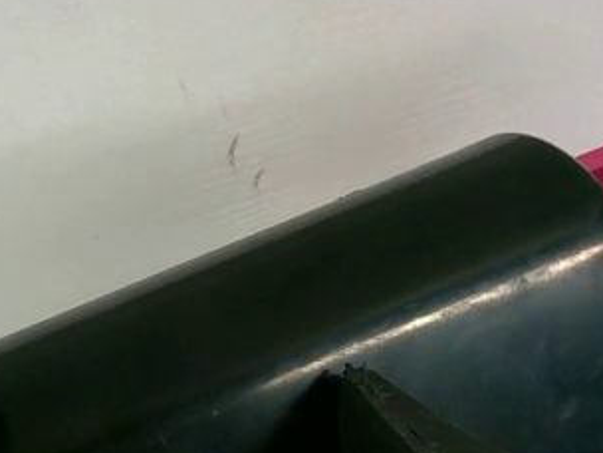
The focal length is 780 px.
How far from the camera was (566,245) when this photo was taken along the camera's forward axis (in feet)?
0.55

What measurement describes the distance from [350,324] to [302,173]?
0.657ft

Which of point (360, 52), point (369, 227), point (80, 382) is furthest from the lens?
point (360, 52)

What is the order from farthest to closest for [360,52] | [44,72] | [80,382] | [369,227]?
[360,52] > [44,72] > [369,227] > [80,382]

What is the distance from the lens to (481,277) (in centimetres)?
16.3

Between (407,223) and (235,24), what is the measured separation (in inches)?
8.57

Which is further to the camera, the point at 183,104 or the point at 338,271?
the point at 183,104

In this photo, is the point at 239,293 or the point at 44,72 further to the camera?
the point at 44,72

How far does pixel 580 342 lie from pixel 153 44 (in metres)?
0.25

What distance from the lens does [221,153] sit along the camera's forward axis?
0.34m

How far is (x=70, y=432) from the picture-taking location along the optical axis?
141 mm

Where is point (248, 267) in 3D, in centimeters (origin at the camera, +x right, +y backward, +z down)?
(-1.1, -16.3, 0.9)

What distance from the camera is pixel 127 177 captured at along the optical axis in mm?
333

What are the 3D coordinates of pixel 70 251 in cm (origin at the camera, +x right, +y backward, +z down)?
(-9.8, -32.1, 1.0)

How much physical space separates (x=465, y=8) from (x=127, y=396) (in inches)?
11.62

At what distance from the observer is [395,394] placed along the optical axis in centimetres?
12.7

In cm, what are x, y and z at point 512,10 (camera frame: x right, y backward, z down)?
(9.7, -39.0, -10.0)

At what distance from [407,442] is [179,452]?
0.05m

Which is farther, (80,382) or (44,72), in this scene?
(44,72)

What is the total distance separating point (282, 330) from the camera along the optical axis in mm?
153

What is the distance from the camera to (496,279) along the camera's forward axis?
0.537ft

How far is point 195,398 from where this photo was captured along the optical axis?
14.6 centimetres

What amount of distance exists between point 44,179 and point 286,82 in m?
0.12
